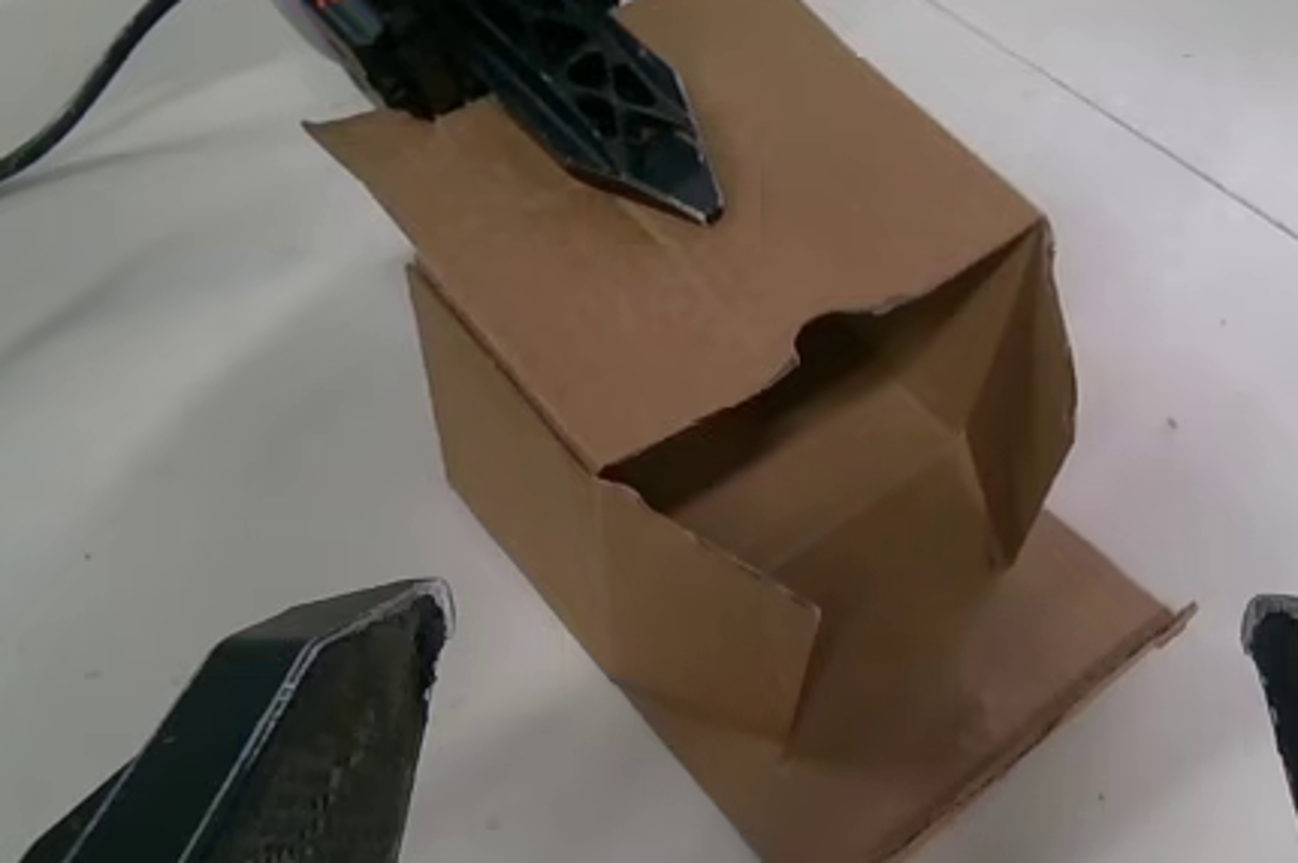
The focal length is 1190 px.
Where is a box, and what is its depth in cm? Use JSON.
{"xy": [816, 420], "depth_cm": 27.2}
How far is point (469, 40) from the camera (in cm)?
20.7
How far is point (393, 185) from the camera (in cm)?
20.2
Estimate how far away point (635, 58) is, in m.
0.208
